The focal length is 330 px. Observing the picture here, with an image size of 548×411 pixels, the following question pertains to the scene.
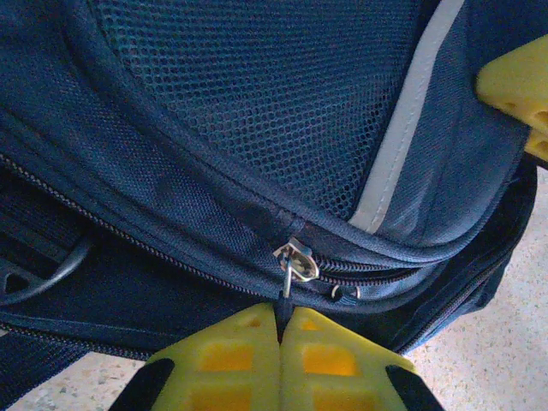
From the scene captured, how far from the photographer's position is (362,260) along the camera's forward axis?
109 millimetres

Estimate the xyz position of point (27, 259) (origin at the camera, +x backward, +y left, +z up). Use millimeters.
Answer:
(-92, 68, -15)

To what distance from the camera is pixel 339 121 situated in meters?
0.11

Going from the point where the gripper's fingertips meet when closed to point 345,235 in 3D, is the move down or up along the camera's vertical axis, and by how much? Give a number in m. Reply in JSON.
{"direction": "up", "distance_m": 0.025}

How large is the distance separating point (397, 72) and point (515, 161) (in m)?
0.07

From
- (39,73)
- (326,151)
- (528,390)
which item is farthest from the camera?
(528,390)

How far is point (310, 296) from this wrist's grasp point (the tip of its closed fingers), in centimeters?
3.1

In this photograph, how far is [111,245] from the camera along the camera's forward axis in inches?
4.14

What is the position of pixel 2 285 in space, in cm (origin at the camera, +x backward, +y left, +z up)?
(-8.8, 7.3, -2.2)

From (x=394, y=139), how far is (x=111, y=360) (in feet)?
0.49

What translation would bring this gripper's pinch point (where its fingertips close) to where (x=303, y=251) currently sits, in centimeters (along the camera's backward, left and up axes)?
(-0.6, -0.7, 2.1)

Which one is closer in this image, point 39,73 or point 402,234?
point 39,73

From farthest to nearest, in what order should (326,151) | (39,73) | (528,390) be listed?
(528,390)
(326,151)
(39,73)

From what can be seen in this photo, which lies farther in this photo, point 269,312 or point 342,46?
point 342,46

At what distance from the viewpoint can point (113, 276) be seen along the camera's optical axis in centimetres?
10.5

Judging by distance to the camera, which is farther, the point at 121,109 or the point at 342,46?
the point at 342,46

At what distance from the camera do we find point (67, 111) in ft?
0.27

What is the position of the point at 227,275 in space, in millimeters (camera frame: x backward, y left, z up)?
(-106, 15, -22)

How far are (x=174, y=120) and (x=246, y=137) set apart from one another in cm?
2.0

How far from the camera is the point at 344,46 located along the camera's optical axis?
0.12m

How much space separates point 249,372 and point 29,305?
0.243ft

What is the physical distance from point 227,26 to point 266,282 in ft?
0.26

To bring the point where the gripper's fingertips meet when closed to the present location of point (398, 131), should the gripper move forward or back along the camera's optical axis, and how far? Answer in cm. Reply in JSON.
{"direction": "forward", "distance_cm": 2.4}

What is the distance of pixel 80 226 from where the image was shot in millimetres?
98

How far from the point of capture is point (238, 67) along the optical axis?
94mm

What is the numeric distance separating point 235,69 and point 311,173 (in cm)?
3.7

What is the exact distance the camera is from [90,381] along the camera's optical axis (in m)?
0.14
